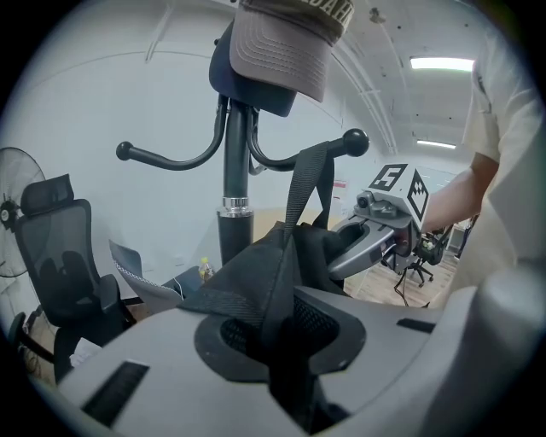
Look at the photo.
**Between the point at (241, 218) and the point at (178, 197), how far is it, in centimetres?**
99.1 centimetres

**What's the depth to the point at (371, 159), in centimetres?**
280.2 centimetres

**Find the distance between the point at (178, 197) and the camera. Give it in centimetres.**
85.0 centimetres

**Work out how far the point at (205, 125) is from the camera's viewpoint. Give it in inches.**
32.1 inches

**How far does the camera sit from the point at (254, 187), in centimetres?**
121.2 centimetres

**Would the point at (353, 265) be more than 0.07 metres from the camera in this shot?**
yes

